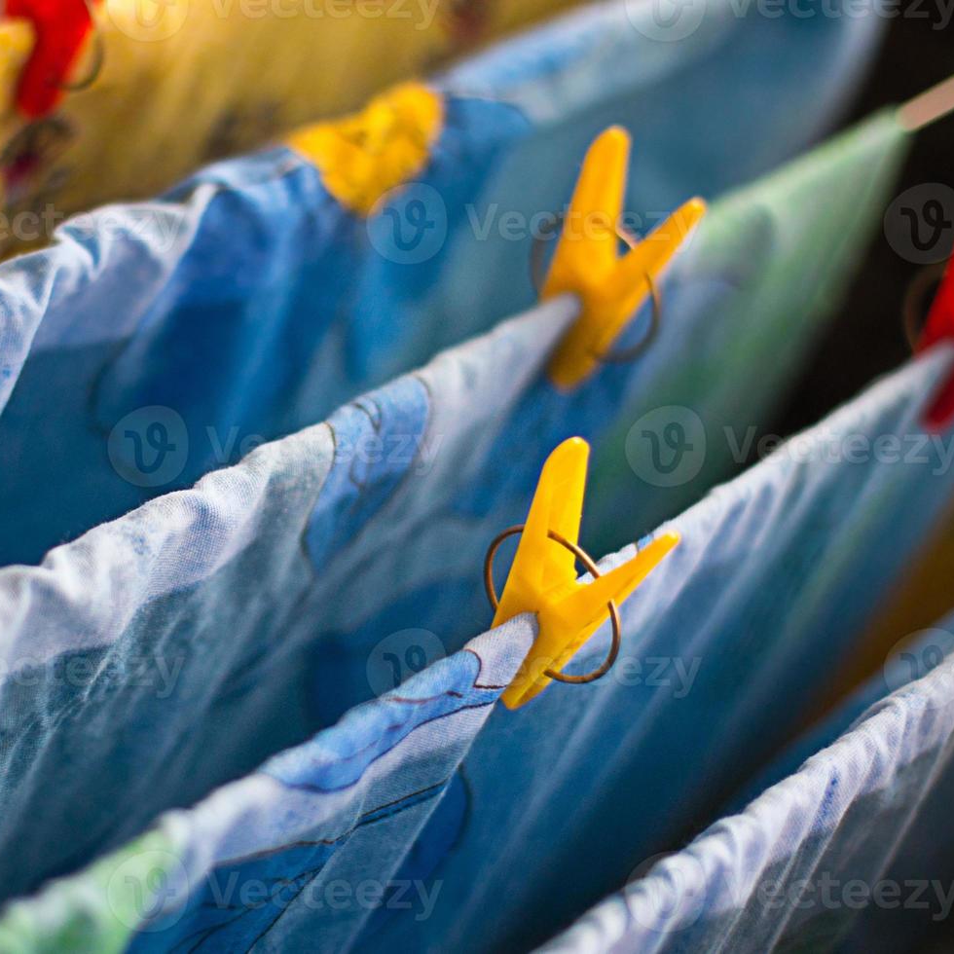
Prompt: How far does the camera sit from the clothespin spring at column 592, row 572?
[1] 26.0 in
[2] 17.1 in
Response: 2

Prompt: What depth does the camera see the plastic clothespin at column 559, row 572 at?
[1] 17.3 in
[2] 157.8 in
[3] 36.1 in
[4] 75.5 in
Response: 1

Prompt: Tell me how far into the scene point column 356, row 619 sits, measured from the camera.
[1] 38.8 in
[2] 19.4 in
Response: 2

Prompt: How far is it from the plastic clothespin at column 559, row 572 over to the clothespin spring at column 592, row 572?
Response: 0.3 in

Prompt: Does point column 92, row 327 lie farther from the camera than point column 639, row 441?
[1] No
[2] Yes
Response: 1

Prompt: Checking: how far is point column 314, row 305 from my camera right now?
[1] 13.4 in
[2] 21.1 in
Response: 2

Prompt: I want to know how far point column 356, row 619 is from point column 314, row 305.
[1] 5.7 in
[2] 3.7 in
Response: 2

